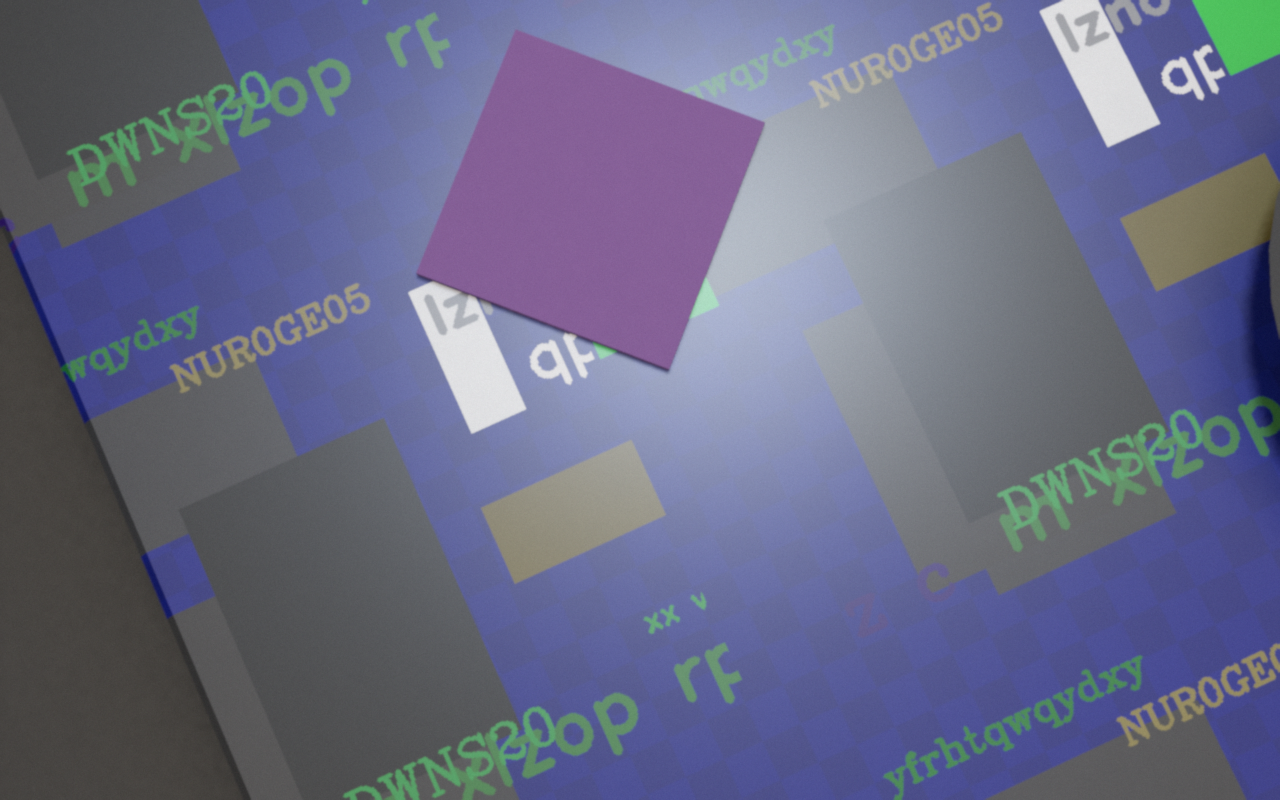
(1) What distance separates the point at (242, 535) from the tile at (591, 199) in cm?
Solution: 11.4 centimetres
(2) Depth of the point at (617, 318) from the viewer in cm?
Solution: 52.9 centimetres
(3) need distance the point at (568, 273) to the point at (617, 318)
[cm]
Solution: 1.6 centimetres
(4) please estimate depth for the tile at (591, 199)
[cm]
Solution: 53.4 centimetres
